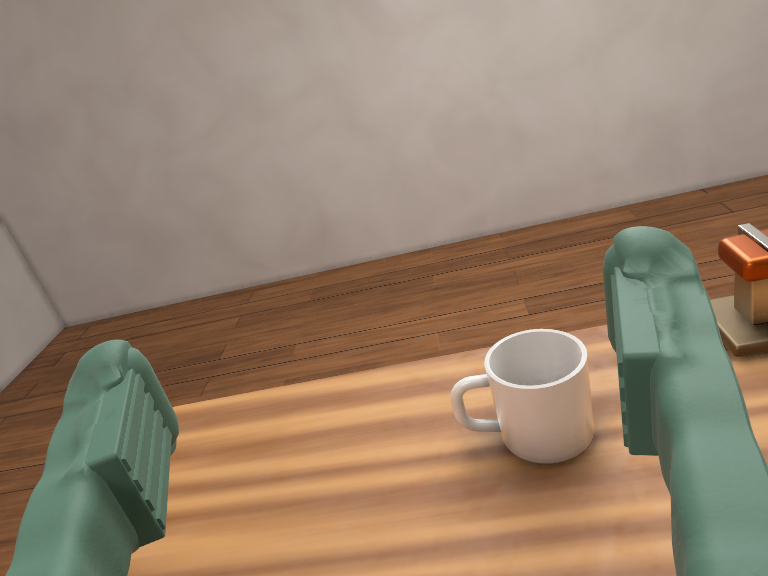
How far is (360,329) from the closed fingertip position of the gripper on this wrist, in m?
2.452

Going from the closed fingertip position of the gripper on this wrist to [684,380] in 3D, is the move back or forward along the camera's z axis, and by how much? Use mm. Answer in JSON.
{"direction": "back", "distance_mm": 49}

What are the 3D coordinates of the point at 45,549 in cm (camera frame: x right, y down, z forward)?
(-5.0, 3.9, 8.8)

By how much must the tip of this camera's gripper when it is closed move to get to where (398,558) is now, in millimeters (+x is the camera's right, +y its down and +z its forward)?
(13, 197, 322)

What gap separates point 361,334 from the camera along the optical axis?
253.9cm

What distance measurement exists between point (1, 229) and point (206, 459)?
3.178m

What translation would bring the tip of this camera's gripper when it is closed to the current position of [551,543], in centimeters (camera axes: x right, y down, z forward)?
(12.5, 17.6, 30.0)

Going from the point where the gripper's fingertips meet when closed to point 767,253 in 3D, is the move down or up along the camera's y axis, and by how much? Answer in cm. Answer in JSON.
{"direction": "up", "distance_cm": 4.2}

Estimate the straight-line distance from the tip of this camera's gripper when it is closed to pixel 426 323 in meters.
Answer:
2.359

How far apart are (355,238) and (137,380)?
3032 mm

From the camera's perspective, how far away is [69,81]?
9.263 ft

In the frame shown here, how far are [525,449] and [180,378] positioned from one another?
92.46 inches

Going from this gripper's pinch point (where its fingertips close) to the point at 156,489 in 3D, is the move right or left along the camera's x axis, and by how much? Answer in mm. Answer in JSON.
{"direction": "left", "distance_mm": 42}

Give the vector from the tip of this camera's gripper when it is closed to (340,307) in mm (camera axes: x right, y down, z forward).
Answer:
(-205, 81, 2675)

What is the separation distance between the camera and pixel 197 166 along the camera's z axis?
2.994 metres

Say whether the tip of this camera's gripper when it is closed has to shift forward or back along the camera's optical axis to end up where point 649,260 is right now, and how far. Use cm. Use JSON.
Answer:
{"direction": "back", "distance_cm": 2.4}

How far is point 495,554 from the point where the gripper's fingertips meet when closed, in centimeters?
36.6

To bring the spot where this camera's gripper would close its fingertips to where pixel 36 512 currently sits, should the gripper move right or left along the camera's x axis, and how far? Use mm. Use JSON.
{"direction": "left", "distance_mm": 54}

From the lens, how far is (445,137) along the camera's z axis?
287.7 cm

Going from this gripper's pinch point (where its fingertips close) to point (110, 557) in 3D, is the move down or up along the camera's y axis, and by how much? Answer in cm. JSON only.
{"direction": "down", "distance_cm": 3.3}
